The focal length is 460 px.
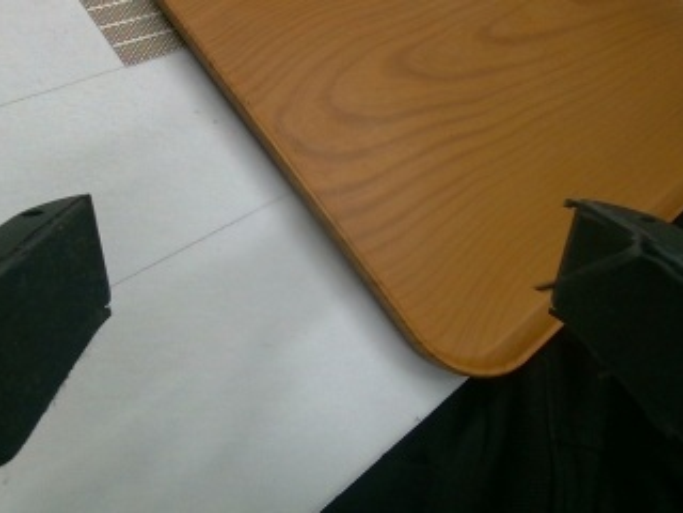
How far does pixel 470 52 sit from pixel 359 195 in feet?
0.423

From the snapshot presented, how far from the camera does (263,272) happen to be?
0.186 m

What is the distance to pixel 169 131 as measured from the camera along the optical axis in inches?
7.79

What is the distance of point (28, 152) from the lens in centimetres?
17.3

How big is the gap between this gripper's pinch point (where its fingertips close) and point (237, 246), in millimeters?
87

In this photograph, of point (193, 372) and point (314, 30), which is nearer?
point (193, 372)

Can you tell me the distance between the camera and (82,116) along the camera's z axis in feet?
0.613

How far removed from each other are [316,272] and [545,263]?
0.112 meters

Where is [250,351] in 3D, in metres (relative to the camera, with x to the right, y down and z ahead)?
(-0.034, 0.035, 0.171)

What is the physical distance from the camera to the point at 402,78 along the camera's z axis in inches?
9.81

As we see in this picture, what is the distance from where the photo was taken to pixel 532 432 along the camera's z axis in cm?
23.3

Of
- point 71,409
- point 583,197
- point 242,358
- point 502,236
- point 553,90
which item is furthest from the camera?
point 553,90

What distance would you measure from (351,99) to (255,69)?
4.9 centimetres

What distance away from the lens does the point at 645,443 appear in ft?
0.745

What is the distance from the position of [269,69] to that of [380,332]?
0.136 metres

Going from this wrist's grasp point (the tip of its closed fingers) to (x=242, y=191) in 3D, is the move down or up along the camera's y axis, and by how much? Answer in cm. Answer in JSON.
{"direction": "up", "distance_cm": 2.4}

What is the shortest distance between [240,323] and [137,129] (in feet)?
0.317

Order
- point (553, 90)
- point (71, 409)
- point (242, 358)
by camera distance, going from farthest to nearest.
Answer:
1. point (553, 90)
2. point (242, 358)
3. point (71, 409)

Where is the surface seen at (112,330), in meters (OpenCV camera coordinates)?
(-0.082, 0.026, 0.157)

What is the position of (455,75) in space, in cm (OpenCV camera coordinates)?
(6.2, -10.0, 26.2)

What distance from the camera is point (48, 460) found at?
0.136m

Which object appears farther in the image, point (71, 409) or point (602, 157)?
point (602, 157)

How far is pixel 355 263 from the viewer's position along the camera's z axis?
19.3cm

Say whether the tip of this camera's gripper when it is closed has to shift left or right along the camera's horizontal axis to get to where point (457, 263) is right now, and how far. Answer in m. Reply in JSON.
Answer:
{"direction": "right", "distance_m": 0.057}

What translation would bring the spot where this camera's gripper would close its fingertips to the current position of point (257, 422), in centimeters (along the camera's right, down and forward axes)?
(-2.5, 6.3, 5.4)

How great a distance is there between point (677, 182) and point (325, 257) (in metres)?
0.221

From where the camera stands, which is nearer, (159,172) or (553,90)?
(159,172)
